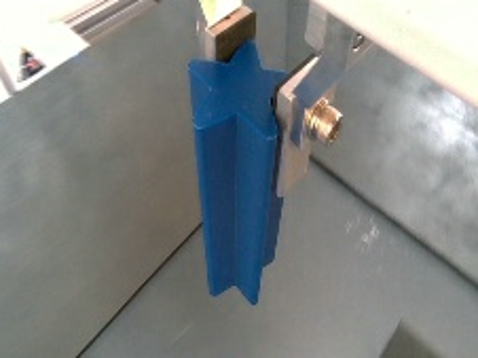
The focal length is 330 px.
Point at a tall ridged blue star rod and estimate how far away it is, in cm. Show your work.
Position in the image: (235, 134)
Opposite edges: (200, 176), (274, 169)
Size in the image = √((274 - 200)² + (176 - 169)²) = 74 px
Physical size ≈ 3.1 cm
Distance from the camera = focal length × physical size / size in the image = 330 × 3.1 / 74 = 13.8 cm
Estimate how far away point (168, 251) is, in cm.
42.6
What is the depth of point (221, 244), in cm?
17.2
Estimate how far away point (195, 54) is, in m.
0.442
